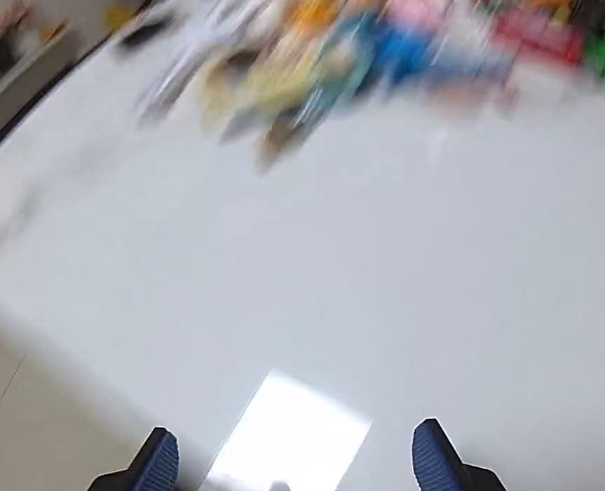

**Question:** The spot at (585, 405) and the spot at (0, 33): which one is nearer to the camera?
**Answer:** the spot at (585, 405)

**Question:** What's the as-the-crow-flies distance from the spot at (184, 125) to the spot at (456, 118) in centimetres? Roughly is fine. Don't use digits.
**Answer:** nineteen centimetres

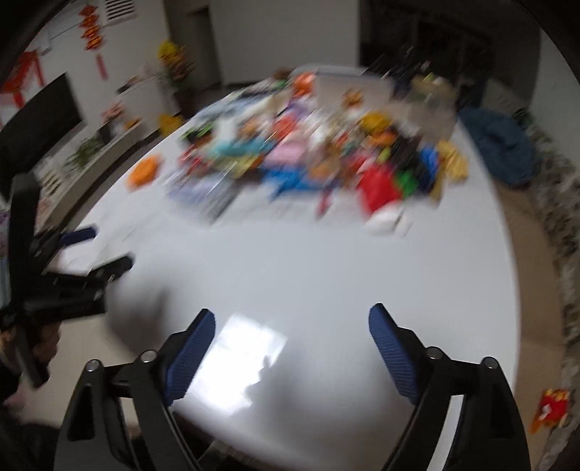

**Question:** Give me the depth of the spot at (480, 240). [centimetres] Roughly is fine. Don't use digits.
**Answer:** twenty-four centimetres

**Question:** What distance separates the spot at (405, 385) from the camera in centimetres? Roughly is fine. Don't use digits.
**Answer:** six centimetres

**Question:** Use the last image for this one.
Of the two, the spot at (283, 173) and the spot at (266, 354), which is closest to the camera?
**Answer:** the spot at (266, 354)

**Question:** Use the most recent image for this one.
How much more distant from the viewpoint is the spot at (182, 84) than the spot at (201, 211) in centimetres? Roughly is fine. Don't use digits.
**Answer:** one hundred sixty-nine centimetres

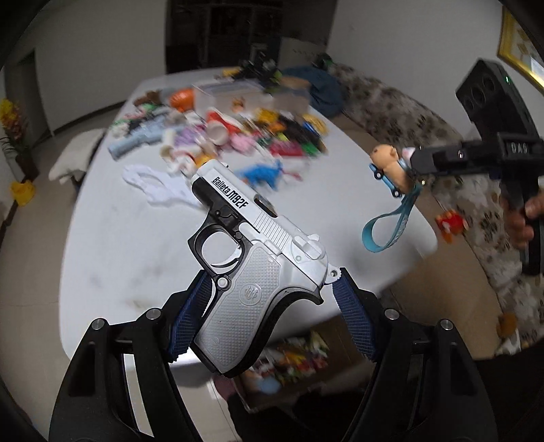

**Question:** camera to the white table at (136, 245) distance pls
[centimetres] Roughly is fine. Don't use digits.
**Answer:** twenty-nine centimetres

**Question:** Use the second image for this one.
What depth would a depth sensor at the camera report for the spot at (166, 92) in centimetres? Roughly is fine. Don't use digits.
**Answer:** one hundred ninety-six centimetres

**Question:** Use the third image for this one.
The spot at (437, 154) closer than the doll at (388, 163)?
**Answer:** yes

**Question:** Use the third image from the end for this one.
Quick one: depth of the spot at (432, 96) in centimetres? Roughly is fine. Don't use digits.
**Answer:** twenty-seven centimetres

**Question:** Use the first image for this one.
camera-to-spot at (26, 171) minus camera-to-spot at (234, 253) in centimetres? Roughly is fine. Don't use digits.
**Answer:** thirteen centimetres

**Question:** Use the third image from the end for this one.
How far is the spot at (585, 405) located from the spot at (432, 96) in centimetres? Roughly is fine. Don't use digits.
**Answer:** twenty-one centimetres

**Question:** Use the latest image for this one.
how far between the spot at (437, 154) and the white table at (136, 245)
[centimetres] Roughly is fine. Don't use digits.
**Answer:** thirty-nine centimetres

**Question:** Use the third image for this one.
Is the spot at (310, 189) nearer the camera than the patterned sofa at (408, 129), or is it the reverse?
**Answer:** the spot at (310, 189)

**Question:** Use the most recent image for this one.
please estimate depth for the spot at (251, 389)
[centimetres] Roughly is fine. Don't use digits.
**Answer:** fifty-seven centimetres

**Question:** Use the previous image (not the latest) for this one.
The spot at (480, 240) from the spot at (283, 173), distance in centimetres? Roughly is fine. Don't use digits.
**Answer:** thirty centimetres

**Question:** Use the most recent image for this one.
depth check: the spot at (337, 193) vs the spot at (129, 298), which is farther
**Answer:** the spot at (337, 193)

